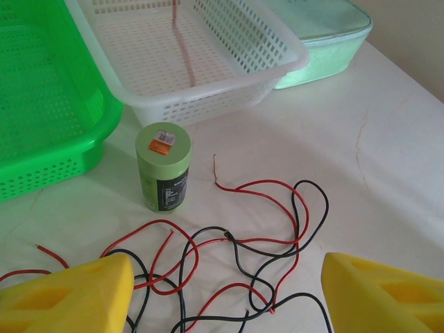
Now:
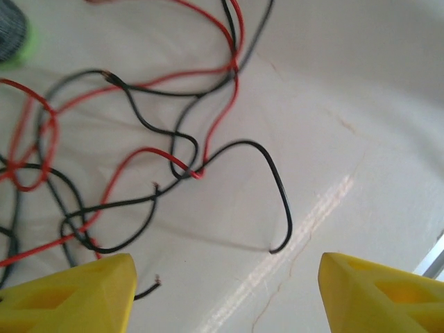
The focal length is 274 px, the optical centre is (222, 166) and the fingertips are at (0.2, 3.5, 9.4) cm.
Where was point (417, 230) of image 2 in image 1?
out of view
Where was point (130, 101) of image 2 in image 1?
[234, 250]
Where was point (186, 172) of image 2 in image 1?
[266, 306]
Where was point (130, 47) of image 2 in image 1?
[237, 217]
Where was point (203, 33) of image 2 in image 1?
[279, 218]
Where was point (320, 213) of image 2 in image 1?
out of view
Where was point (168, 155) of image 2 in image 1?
[257, 291]
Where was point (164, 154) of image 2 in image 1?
[254, 290]
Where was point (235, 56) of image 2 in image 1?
[299, 237]
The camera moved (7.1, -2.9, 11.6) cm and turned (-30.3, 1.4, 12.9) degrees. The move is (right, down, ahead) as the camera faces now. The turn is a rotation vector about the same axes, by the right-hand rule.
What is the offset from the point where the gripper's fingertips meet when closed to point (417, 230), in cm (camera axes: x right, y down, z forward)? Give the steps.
Match in image 1: out of view, so can't triangulate
Depth by eye ≈ 21.8 cm
Right of the camera ≈ 15.7 cm
Down from the camera ≈ 5.2 cm
From the fingertips = (right, down, depth) − fingertips = (15.7, 5.2, 21.8) − (0.2, 3.5, 9.4) = (15.5, 1.7, 12.4) cm
Between the fingers? no
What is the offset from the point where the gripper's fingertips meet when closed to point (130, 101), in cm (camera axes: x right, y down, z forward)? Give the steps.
Match in image 1: (234, 250)
Lens distortion: small
With the camera's turn undone = (234, 250) rotated by (30.3, -1.4, -12.9) degrees = (229, 99)
Parallax in x = 229 − 130 = 99 px
Pixels from centre = 229 − 222 = 7 px
Depth = (focal length × move right − pixels from centre × move ahead) / parallax = (274 × 7.1 − 7 × 11.6) / 99 = (1945.4 − 81.2) / 99 = 1864.2 / 99 = 18.8 cm
Right of the camera = (x − centre x) × depth / focal length = (130 − 222) × 18.8 / 274 = -6.3 cm
Down from the camera = (y − centre y) × depth / focal length = (101 − 166) × 18.8 / 274 = -4.5 cm
From the fingertips = (right, down, depth) − fingertips = (-6.3, -4.5, 18.8) − (0.2, 3.5, 9.4) = (-6.5, -8.0, 9.4) cm
Between the fingers? no
